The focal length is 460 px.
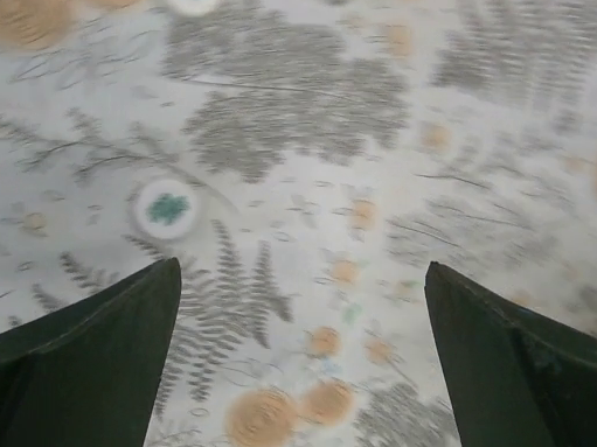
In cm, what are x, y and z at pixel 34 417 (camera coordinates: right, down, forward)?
(-4.2, 3.1, 7.3)

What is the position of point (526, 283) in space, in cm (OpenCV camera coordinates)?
(15.2, 4.0, 30.2)

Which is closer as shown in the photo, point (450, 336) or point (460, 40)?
point (450, 336)

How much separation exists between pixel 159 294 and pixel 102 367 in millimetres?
36

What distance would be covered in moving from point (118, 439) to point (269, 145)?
6.21 inches

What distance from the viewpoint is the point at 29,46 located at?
0.194m

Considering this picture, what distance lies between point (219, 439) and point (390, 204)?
163 millimetres

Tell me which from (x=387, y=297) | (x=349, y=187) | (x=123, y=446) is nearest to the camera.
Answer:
(x=123, y=446)

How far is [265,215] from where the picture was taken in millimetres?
239

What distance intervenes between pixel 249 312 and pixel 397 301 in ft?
0.295

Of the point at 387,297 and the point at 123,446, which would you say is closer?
the point at 123,446

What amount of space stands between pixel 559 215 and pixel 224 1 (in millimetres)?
246

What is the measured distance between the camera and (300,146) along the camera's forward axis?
23.8 cm

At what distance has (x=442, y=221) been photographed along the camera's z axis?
273 millimetres

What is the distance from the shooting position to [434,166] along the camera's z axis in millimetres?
264

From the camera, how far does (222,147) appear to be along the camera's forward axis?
0.741 ft

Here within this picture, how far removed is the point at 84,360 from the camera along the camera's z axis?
8.9 centimetres

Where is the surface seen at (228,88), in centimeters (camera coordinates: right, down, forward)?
(-3.4, -6.6, 22.1)

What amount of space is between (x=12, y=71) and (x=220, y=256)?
0.123 metres

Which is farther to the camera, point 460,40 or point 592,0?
point 592,0

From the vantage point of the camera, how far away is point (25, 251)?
0.209m

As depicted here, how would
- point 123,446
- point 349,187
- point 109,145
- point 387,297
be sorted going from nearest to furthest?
point 123,446 → point 109,145 → point 349,187 → point 387,297

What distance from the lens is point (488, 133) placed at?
27.1 centimetres
